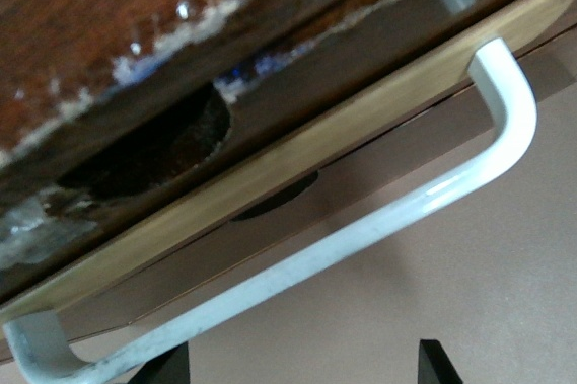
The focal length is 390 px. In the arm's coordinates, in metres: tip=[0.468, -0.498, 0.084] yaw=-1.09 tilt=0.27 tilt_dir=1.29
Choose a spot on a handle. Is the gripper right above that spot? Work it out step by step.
Handle: pixel (335, 248)
Spot straight below the gripper: (340, 320)
Offset right in the picture ≈ 0.026 m
Offset up in the picture ≈ 0.046 m
Picture right, in the arm's axes = (cos(yaw), sin(yaw)) = (cos(-1.09), sin(-1.09)) = (0.462, -0.887)
Picture up, in the arm's axes = (-sin(yaw), cos(yaw)) = (0.887, 0.462)
Move = offset right × picture right + offset up × picture up = 0.026 × (0.462, -0.887) + 0.046 × (0.887, 0.462) = (0.053, -0.002) m
Goal = tip + move = (0.468, -0.498) + (0.053, -0.002) = (0.521, -0.500) m
Distance to move = √(0.053² + (-0.002)²) = 0.053 m
Lined up (within 0.02 m)? 0.053 ≥ 0.02, so no
